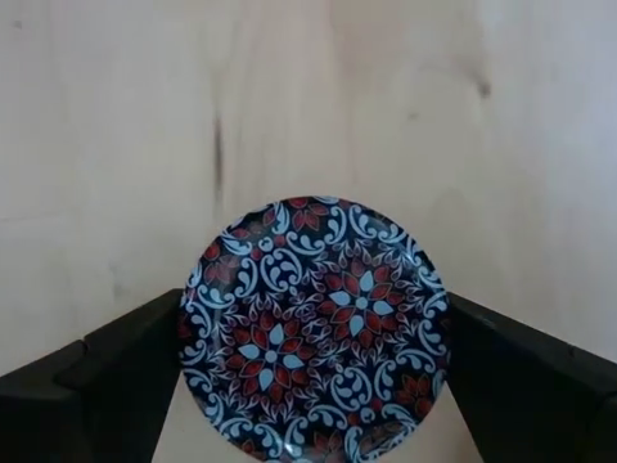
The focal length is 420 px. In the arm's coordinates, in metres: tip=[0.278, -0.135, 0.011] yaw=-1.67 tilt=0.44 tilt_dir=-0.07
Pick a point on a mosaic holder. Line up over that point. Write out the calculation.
Mosaic holder: at (314, 327)
Spot straight below the gripper: (308, 308)
Error right in the image ≈ 0.000 m
Error up in the image ≈ -0.002 m
Image right, in the arm's axes = (cos(yaw), sin(yaw)) = (cos(-1.67), sin(-1.67)) = (-0.099, -0.995)
Image up, in the arm's axes = (-sin(yaw), cos(yaw)) = (0.995, -0.099)
Move = error right · image right + error up · image up = 0.000 · (-0.099, -0.995) + (-0.002) · (0.995, -0.099) = (-0.002, 0.000) m
Goal = tip + move = (0.278, -0.135) + (-0.002, 0.000) = (0.276, -0.135) m
Distance to move = √((-0.002)² + 0.000²) = 0.002 m
Lined up already (within 0.02 m)? 0.002 < 0.02, so yes
